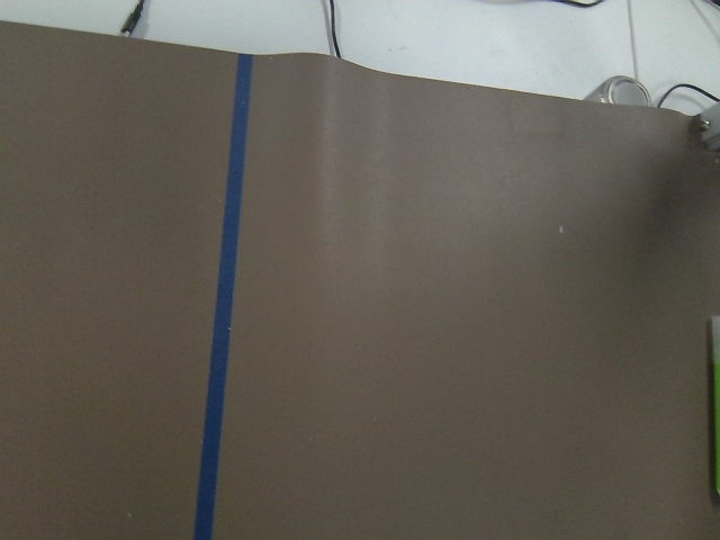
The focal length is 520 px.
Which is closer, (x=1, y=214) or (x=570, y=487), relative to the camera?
(x=1, y=214)

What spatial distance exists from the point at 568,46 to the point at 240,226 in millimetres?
429

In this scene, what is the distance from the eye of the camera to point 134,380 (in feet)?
1.014

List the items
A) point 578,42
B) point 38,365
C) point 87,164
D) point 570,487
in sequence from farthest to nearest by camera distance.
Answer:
point 578,42 > point 570,487 > point 87,164 > point 38,365

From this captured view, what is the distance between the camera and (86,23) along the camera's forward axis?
0.455 metres

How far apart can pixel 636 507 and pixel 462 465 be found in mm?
131

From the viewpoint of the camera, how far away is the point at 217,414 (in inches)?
12.41

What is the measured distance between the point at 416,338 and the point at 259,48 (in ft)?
1.028

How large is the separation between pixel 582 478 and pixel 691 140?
28.6 centimetres

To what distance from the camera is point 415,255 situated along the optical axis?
1.187 feet

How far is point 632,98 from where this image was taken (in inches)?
19.61

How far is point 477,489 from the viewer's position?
0.339 m

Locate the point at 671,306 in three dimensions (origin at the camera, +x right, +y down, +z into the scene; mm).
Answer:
(237, 26, 396)

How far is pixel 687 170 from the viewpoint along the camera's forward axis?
423 mm

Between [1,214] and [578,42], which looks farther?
[578,42]

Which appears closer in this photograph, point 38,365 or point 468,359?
point 38,365

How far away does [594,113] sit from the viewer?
1.362 feet

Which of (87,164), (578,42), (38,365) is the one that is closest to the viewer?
(38,365)

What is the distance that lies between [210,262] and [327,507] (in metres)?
0.168

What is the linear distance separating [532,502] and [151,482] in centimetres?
24.1

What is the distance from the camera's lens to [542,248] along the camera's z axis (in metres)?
0.384

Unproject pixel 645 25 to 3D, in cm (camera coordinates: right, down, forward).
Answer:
(32.2, -27.9, 58.7)

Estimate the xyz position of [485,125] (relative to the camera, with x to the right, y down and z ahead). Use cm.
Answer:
(9.4, -11.1, 39.3)
